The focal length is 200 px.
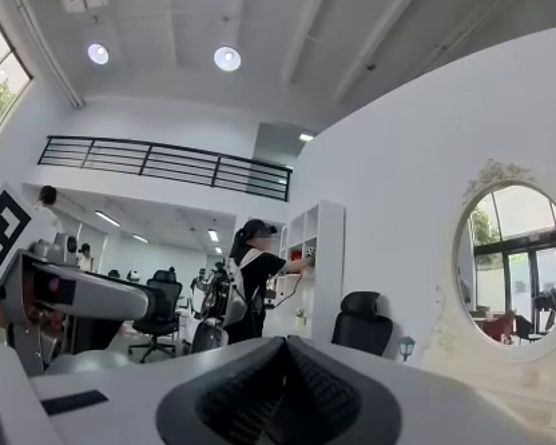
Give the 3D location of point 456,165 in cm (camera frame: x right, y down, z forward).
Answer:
(81.4, -28.2, 72.4)

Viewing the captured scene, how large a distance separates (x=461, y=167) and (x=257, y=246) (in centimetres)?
136.7

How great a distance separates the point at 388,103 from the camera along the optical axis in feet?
4.464

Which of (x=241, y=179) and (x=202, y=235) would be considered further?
(x=202, y=235)

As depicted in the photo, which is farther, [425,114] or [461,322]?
[425,114]

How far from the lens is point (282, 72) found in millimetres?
4119

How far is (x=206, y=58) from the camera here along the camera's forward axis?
3825 mm

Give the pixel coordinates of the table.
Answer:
(551,402)

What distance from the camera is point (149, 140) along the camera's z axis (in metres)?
4.070

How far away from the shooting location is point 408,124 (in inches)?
43.22

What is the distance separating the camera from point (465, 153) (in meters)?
0.675

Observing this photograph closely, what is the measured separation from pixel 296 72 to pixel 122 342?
651.1cm

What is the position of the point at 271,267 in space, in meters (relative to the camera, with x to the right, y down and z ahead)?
(-0.045, 0.325, 1.418)

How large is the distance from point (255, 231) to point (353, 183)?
96.0 centimetres

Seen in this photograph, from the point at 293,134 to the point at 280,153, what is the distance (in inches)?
32.90

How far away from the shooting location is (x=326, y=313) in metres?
1.430

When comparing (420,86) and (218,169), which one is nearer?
(420,86)

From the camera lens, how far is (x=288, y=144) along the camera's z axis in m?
5.161
